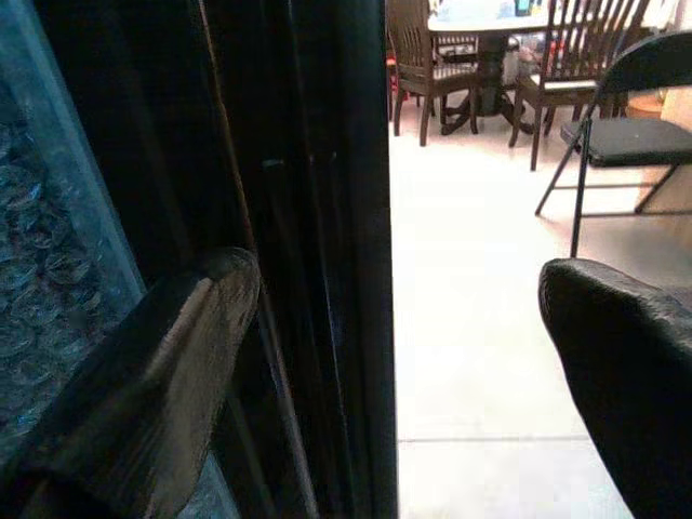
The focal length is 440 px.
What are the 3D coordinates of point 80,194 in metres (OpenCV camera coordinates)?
(-0.062, -0.014, 0.104)

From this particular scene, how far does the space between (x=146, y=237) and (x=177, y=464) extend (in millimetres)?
64

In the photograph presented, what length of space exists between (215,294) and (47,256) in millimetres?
59

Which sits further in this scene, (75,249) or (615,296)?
(75,249)

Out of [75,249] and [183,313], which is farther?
[75,249]

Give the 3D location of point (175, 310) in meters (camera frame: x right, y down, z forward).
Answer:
(-0.026, 0.009, 0.068)

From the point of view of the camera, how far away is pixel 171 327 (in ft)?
0.209

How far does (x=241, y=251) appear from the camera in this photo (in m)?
0.094

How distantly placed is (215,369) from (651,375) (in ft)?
0.224

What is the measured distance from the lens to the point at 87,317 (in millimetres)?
115

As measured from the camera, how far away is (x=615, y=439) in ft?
0.244

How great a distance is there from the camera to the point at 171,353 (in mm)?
60

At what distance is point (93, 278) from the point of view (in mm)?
112

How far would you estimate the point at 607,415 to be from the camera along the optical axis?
3.01 inches

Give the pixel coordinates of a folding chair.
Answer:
[627,118]

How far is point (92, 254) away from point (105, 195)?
1.6 cm

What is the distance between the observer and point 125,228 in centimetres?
11.0

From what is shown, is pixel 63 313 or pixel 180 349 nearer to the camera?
pixel 180 349
